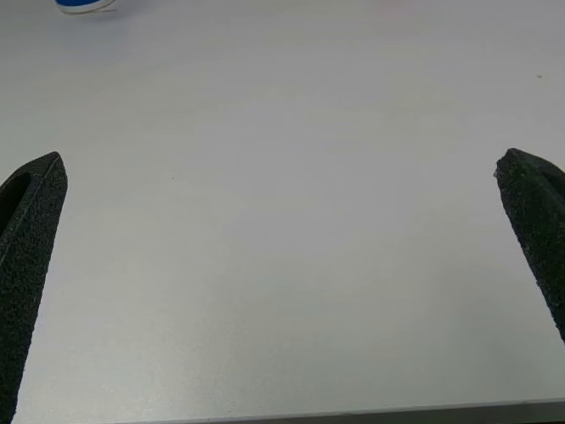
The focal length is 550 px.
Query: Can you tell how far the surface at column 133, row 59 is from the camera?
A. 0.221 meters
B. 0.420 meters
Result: B. 0.420 meters
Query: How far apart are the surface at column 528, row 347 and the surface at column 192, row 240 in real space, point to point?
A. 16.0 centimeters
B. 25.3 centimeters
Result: A. 16.0 centimeters
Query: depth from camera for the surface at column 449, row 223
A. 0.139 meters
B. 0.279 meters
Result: B. 0.279 meters
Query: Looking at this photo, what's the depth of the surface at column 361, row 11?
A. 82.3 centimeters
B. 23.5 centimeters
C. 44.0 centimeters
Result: C. 44.0 centimeters
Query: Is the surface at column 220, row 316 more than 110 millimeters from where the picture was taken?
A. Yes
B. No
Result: A. Yes
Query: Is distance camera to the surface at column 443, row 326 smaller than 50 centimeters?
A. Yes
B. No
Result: A. Yes
